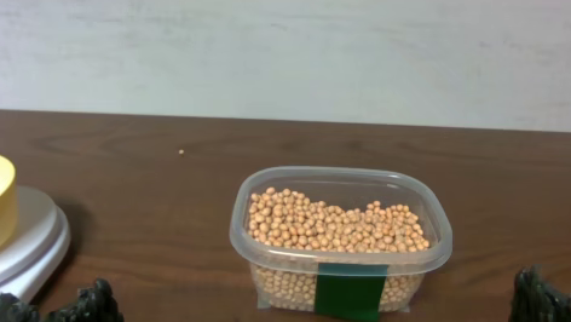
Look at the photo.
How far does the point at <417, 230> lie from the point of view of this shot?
Approximately 29.8 cm.
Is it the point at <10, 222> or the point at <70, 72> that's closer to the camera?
The point at <10, 222>.
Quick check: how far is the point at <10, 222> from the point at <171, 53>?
Approximately 34.9 cm.
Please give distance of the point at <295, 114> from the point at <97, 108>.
Approximately 30.6 cm.
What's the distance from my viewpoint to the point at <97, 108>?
Approximately 62.3 cm.
